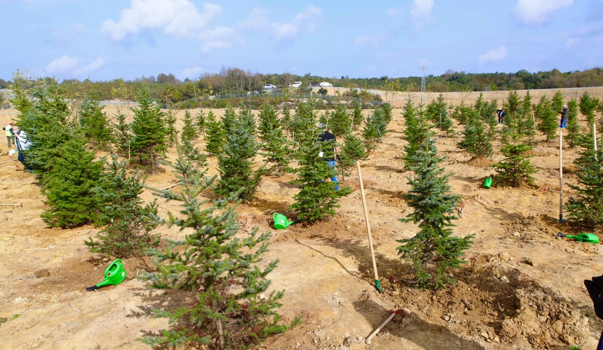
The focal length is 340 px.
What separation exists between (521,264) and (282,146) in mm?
11927

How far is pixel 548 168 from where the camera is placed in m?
13.4

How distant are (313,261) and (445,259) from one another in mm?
2500

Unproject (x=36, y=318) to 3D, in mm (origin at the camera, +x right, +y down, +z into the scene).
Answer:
(-3995, 2170, 5129)

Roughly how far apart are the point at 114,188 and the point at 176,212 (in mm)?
3359

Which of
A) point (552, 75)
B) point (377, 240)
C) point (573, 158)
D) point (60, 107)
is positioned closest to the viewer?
point (377, 240)

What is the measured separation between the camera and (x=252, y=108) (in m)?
42.9

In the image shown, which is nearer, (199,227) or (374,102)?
(199,227)

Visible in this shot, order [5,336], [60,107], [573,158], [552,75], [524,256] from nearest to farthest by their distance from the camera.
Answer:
[5,336]
[524,256]
[60,107]
[573,158]
[552,75]

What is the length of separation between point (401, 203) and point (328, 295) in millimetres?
5308

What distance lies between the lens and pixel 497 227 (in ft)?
27.3

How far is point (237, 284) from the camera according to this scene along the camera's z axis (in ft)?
14.1

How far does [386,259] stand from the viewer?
22.2ft

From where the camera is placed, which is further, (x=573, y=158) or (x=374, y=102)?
(x=374, y=102)

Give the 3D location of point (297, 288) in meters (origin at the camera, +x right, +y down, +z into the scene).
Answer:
(-0.07, 1.96, 5.87)

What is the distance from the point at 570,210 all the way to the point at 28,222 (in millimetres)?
13292

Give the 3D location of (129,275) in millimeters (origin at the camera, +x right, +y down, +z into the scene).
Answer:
(-3259, 1907, 6449)

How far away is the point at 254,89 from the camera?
6256 cm

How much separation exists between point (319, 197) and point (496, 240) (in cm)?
408

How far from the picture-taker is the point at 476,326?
4.60 metres

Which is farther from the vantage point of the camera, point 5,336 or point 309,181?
point 309,181

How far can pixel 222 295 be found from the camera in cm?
426

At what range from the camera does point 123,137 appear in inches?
613
